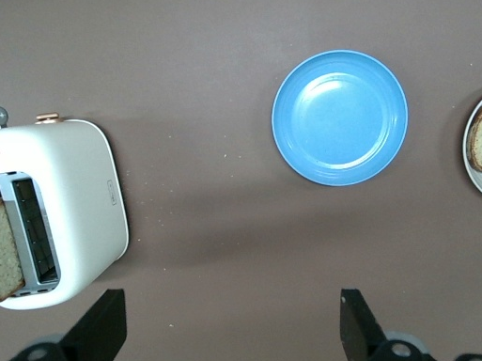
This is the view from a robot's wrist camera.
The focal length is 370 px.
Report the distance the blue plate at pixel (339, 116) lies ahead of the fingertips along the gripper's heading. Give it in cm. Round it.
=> Around 39cm to go.
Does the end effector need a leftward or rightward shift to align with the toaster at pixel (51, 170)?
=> It's left for the toaster at pixel (51, 170).
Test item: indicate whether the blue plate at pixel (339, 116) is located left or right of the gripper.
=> Right for the blue plate at pixel (339, 116).
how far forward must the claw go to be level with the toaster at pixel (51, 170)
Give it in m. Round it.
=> About 0.25m along the axis.
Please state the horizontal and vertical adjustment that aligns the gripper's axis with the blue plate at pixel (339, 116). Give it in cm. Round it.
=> You'd move 13cm to the right and 9cm up.
